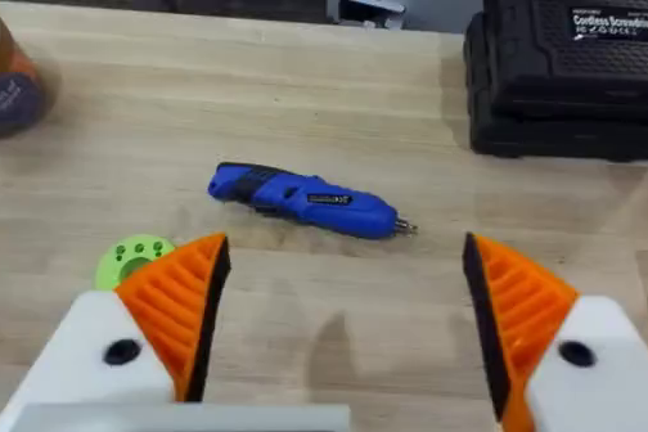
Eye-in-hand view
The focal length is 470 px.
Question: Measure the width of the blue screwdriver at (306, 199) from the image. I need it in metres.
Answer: From the image, the width of the blue screwdriver at (306, 199) is estimated at 0.053 m.

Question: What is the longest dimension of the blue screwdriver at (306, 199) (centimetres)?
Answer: In real life, the blue screwdriver at (306, 199) is about 22.1 cm long.

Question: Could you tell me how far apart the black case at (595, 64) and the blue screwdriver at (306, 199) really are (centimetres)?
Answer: A string stretched from the black case at (595, 64) to the blue screwdriver at (306, 199) would measure 31.1 cm.

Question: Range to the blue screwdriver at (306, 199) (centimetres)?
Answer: From where the picture was taken, the blue screwdriver at (306, 199) is about 48.7 cm away.

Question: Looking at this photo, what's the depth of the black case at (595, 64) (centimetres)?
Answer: The depth of the black case at (595, 64) is 45.3 cm.

